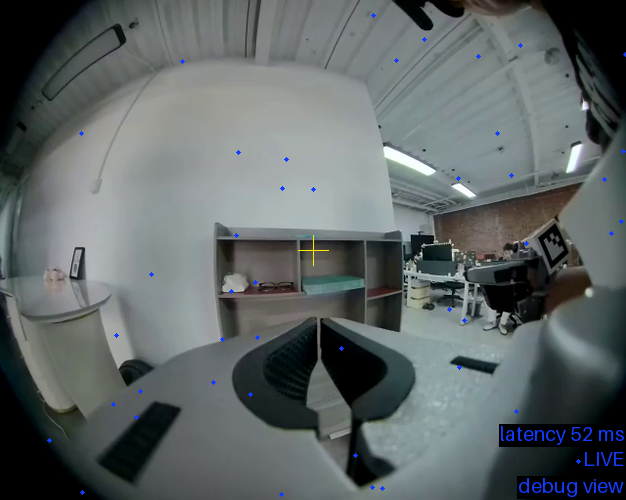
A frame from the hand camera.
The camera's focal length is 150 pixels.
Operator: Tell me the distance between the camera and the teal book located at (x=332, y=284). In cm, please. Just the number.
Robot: 54.5
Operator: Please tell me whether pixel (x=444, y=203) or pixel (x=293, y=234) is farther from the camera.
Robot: pixel (x=444, y=203)
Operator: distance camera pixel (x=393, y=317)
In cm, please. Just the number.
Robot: 75.2
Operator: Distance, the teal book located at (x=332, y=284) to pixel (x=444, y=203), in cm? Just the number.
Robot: 587.2
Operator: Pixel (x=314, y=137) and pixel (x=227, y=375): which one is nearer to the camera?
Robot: pixel (x=227, y=375)
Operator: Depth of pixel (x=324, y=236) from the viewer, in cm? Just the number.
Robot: 72.1
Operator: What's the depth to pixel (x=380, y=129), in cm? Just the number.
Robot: 159.5
